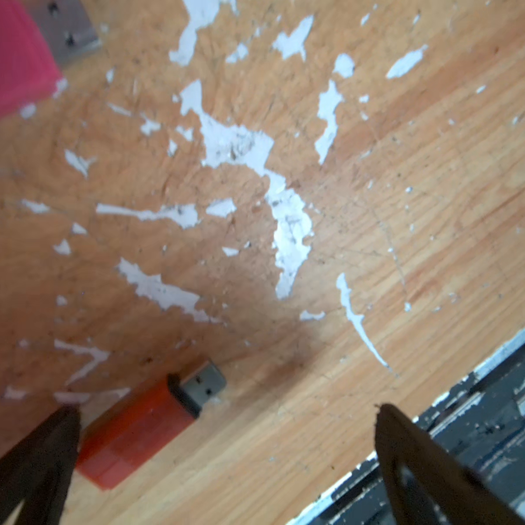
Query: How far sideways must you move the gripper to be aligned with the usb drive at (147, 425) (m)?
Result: Left 0.026 meters
